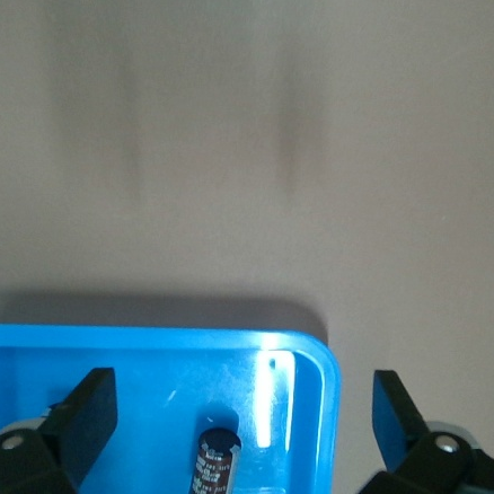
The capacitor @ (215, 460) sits 150 mm from the gripper's fingertips.
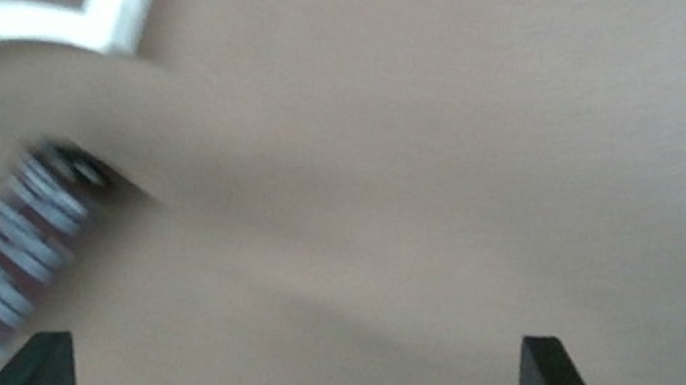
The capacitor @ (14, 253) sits 94 mm from the gripper's fingertips.
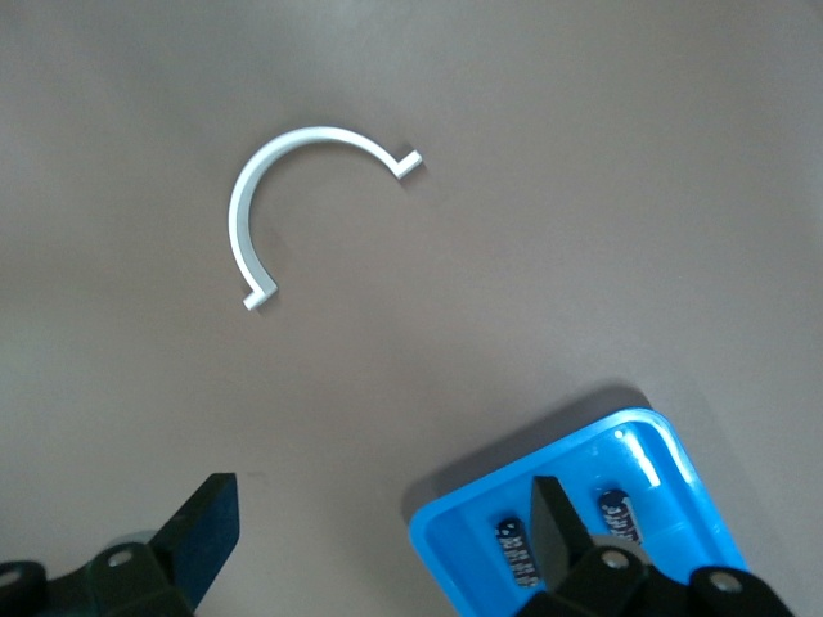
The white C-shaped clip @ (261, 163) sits 335 mm from the gripper's fingertips.
